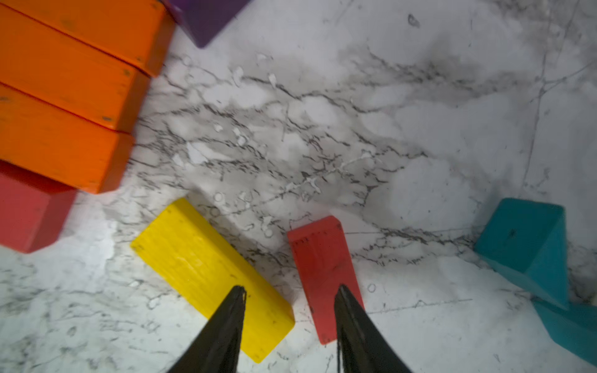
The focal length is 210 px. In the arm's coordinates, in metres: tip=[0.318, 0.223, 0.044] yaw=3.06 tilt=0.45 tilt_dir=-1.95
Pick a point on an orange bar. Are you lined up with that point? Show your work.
Orange bar: at (53, 143)
Going straight down, the gripper lands at: (285, 270)
Offset right in the picture ≈ -0.107 m
Offset up in the picture ≈ 0.066 m
Picture right, in the arm's axes = (cos(yaw), sin(yaw)) = (cos(3.06), sin(3.06)) = (-0.997, 0.082)
Picture up, in the arm's axes = (-sin(yaw), cos(yaw)) = (-0.082, -0.997)
Move = offset right × picture right + offset up × picture up = -0.107 × (-0.997, 0.082) + 0.066 × (-0.082, -0.997) = (0.101, -0.075) m
New position = tip + move = (0.318, 0.223) + (0.101, -0.075) = (0.419, 0.148) m
Length of the move = √(0.101² + (-0.075)²) = 0.126 m
Lined up (within 0.02 m)? 0.126 ≥ 0.02, so no
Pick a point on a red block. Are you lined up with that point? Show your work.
Red block: at (318, 241)
Going straight down, the gripper lands at: (285, 270)
Offset right in the picture ≈ 0.016 m
Offset up in the picture ≈ 0.019 m
Picture right, in the arm's axes = (cos(yaw), sin(yaw)) = (cos(3.06), sin(3.06)) = (-0.997, 0.082)
Picture up, in the arm's axes = (-sin(yaw), cos(yaw)) = (-0.082, -0.997)
Move = offset right × picture right + offset up × picture up = 0.016 × (-0.997, 0.082) + 0.019 × (-0.082, -0.997) = (-0.018, -0.018) m
New position = tip + move = (0.318, 0.223) + (-0.018, -0.018) = (0.300, 0.205) m
Length of the move = √((-0.018)² + (-0.018)²) = 0.025 m
Lined up (within 0.02 m)? 0.025 ≥ 0.02, so no
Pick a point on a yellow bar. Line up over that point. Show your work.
Yellow bar: at (179, 245)
Going straight down, the gripper lands at: (285, 270)
Offset right in the picture ≈ -0.055 m
Offset up in the picture ≈ 0.021 m
Picture right, in the arm's axes = (cos(yaw), sin(yaw)) = (cos(3.06), sin(3.06)) = (-0.997, 0.082)
Picture up, in the arm's axes = (-sin(yaw), cos(yaw)) = (-0.082, -0.997)
Move = offset right × picture right + offset up × picture up = -0.055 × (-0.997, 0.082) + 0.021 × (-0.082, -0.997) = (0.053, -0.025) m
New position = tip + move = (0.318, 0.223) + (0.053, -0.025) = (0.371, 0.198) m
Length of the move = √(0.053² + (-0.025)²) = 0.059 m
Already lined up (within 0.02 m)? 0.059 ≥ 0.02, so no
